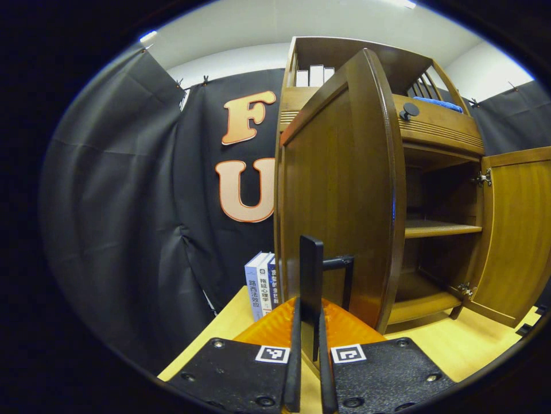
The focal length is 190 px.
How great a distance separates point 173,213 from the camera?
2.969 feet

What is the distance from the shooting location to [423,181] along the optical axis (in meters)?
0.546

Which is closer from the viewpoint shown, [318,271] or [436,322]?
[318,271]

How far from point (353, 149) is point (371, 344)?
0.167 meters

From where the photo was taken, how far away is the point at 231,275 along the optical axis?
0.916 metres

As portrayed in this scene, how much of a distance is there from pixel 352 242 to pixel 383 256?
43 millimetres

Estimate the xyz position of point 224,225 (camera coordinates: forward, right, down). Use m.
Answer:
(0.877, -0.255, 0.098)

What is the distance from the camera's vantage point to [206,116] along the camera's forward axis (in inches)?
32.82

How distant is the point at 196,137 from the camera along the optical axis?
85.2 centimetres

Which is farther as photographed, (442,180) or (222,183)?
(222,183)

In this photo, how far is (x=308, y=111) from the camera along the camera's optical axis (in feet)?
0.800

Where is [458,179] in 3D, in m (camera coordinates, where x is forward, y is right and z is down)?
(0.351, 0.558, -0.105)

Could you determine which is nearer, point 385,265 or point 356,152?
point 385,265

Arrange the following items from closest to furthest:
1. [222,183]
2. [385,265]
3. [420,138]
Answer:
[385,265], [420,138], [222,183]

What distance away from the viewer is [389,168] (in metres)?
0.106

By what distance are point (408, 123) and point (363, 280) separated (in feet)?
1.200

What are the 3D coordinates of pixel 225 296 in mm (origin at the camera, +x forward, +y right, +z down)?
(949, -324, 589)

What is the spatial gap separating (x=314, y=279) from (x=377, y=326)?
8.2cm

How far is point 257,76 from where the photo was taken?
0.757 metres

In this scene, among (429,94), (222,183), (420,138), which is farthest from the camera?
(222,183)

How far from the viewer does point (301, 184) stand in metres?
0.284

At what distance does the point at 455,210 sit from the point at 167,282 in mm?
1302

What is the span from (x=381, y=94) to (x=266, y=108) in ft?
2.595
